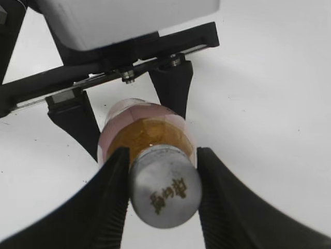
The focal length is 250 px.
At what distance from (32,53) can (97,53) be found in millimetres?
191

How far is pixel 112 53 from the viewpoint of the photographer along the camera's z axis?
0.473ft

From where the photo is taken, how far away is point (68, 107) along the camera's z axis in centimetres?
16.1

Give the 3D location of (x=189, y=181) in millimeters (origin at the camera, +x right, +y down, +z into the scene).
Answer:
(9, 26, 99)

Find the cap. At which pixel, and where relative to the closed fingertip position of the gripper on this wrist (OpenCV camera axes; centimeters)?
(165, 193), offset (0.1, 0.4, -2.4)

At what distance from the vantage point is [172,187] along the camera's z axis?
3.83 inches

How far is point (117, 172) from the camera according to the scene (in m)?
0.10

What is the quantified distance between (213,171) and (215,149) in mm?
254

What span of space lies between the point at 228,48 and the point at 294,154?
0.587ft

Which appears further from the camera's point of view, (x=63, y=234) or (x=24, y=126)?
(x=24, y=126)

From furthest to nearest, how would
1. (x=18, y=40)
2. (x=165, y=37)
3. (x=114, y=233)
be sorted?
1. (x=18, y=40)
2. (x=165, y=37)
3. (x=114, y=233)

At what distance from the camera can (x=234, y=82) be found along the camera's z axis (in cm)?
34.4

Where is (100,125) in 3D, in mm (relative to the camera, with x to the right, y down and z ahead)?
(-80, 12, 308)

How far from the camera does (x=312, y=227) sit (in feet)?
1.25

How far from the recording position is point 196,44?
19.3 centimetres

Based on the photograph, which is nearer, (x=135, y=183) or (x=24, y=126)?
(x=135, y=183)

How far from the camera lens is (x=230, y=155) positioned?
1.139ft

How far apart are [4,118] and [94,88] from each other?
4.09 inches
